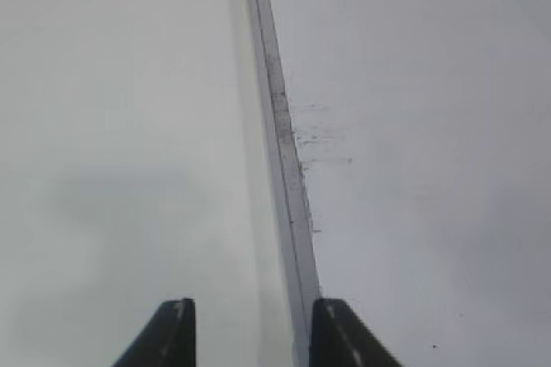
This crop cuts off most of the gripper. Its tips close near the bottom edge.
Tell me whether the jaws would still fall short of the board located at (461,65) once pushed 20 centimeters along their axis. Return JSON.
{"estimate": true}
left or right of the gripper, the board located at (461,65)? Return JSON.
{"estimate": "right"}
